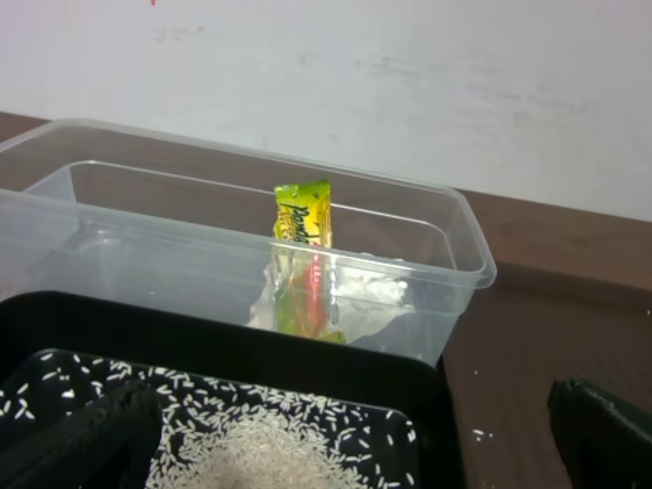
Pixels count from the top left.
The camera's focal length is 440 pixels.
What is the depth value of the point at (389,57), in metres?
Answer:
0.531 m
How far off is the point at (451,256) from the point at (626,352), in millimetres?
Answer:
206 mm
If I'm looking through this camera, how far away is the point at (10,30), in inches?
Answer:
20.8 in
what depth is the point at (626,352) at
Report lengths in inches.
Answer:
14.7 in
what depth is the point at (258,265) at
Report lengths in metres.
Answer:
0.255 m
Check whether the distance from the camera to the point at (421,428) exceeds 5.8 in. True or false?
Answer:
True
